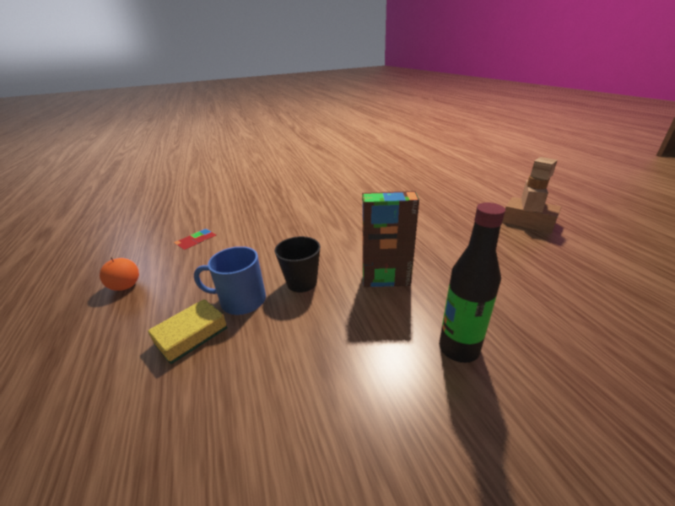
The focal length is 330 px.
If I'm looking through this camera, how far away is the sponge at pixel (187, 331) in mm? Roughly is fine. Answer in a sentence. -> The camera is 514 mm from the sponge at pixel (187, 331).
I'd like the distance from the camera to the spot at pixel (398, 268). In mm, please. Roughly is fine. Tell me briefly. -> Close to 607 mm.
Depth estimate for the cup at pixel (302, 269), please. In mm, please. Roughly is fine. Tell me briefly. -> 588 mm or so.
